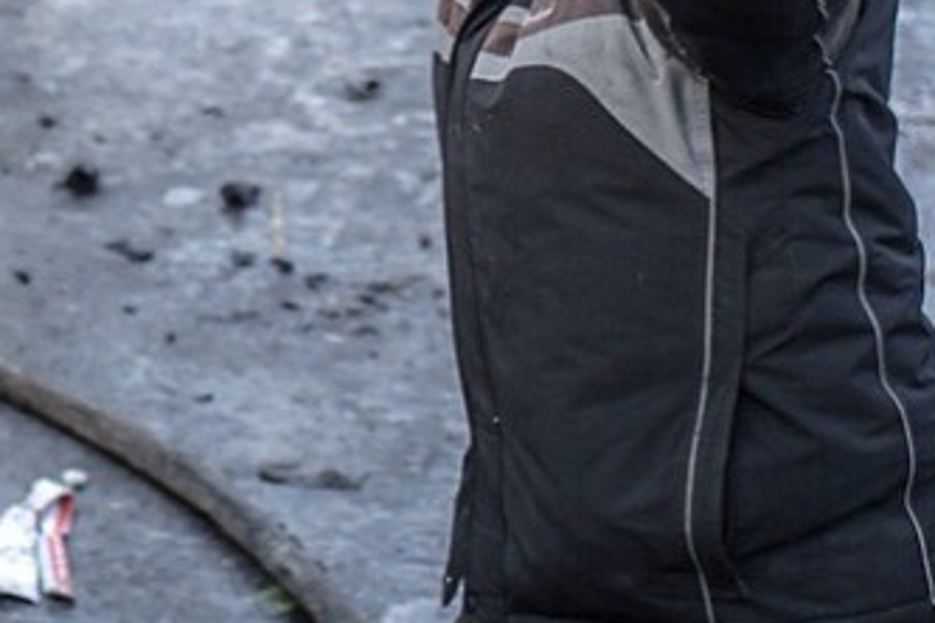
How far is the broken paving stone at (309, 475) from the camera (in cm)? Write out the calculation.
Endpoints: (255, 470), (362, 483)
True size ≈ 21.8 cm
Size in the image = √((362 - 255)² + (483 - 470)²) = 108 px
Focal length ≈ 2790 px
Distance from the camera = focal length × true size / size in the image = 2790 × 21.8 / 108 = 563.2 cm
